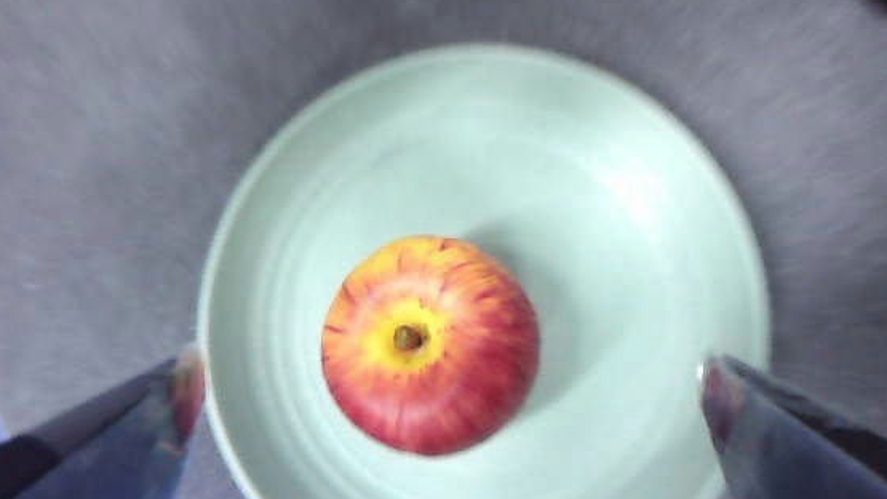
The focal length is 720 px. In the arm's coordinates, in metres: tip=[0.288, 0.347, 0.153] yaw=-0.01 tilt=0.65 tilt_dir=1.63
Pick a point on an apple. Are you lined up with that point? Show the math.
Apple: pixel (432, 336)
Where the gripper would land if it went straight down: (466, 392)
Gap right in the picture ≈ -0.010 m
Gap up in the picture ≈ 0.016 m
Picture right, in the arm's axes = (cos(yaw), sin(yaw)) = (cos(-0.01), sin(-0.01)) = (1.000, -0.010)
Picture up, in the arm's axes = (-sin(yaw), cos(yaw)) = (0.010, 1.000)
Move = gap right × picture right + gap up × picture up = -0.010 × (1.000, -0.010) + 0.016 × (0.010, 1.000) = (-0.010, 0.016) m
Goal = tip + move = (0.288, 0.347) + (-0.010, 0.016) = (0.278, 0.363) m
Distance to move = √((-0.010)² + 0.016²) = 0.019 m
Lined up (within 0.02 m)? 0.019 < 0.02, so yes
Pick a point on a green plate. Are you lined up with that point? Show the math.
Green plate: pixel (528, 154)
Where the gripper would land if it went straight down: (466, 392)
Gap right in the picture ≈ 0.022 m
Gap up in the picture ≈ 0.094 m
Picture right, in the arm's axes = (cos(yaw), sin(yaw)) = (cos(-0.01), sin(-0.01)) = (1.000, -0.010)
Picture up, in the arm's axes = (-sin(yaw), cos(yaw)) = (0.010, 1.000)
Move = gap right × picture right + gap up × picture up = 0.022 × (1.000, -0.010) + 0.094 × (0.010, 1.000) = (0.023, 0.094) m
Goal = tip + move = (0.288, 0.347) + (0.023, 0.094) = (0.311, 0.441) m
Distance to move = √(0.023² + 0.094²) = 0.097 m
Lined up (within 0.02 m)? 0.097 ≥ 0.02, so no
